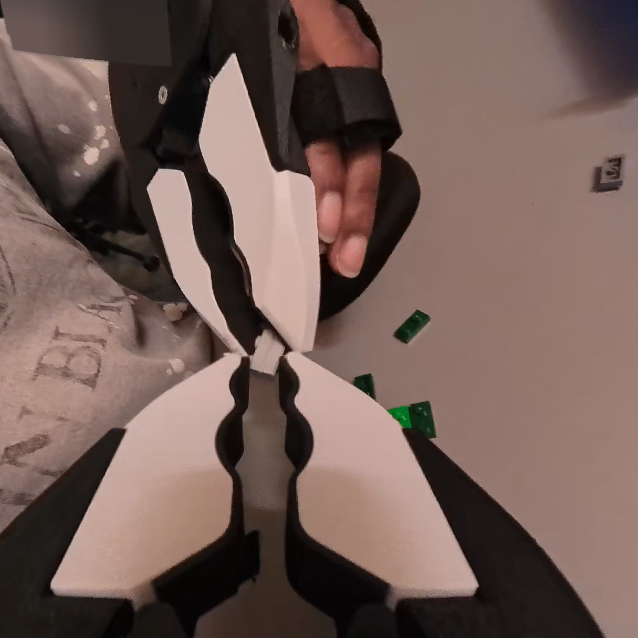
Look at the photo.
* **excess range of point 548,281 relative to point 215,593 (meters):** 0.14
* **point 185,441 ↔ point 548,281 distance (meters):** 0.17
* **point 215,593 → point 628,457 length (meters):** 0.14
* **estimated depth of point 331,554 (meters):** 0.06
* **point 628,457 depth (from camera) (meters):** 0.15
